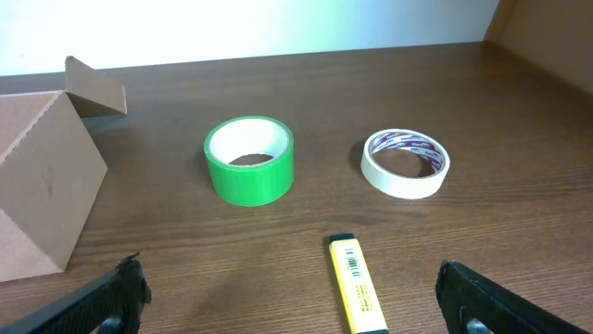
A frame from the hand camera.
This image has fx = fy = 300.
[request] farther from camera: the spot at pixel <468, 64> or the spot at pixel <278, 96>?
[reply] the spot at pixel <468, 64>
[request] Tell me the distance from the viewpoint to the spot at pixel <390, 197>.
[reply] 31.3 cm
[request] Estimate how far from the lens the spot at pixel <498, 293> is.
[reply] 7.1 cm
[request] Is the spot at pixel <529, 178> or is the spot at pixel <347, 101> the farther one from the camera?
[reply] the spot at pixel <347, 101>
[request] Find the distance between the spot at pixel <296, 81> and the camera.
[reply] 51.1 cm
